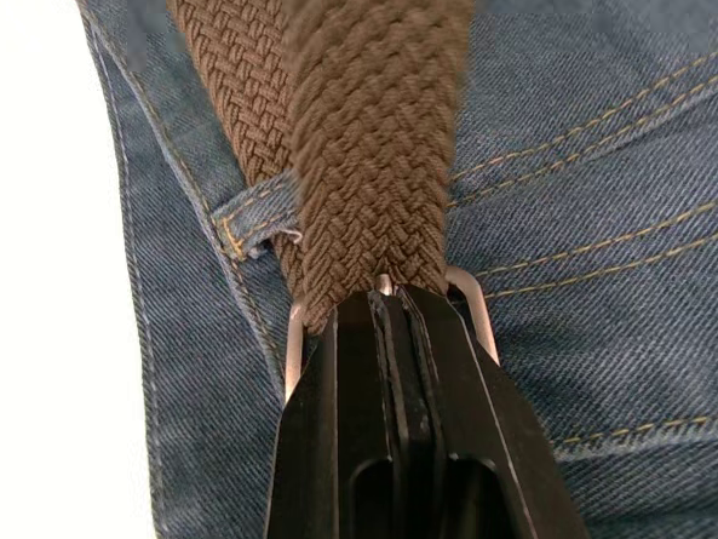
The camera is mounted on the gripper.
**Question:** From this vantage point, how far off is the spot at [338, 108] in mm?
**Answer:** 79 millimeters

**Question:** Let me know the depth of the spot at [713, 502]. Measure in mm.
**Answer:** 76 millimeters

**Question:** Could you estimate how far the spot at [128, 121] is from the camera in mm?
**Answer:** 134 millimeters

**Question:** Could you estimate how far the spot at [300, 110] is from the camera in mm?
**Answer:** 82 millimeters

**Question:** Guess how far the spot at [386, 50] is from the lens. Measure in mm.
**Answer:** 75 millimeters

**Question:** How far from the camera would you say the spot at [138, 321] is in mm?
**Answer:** 112 millimeters

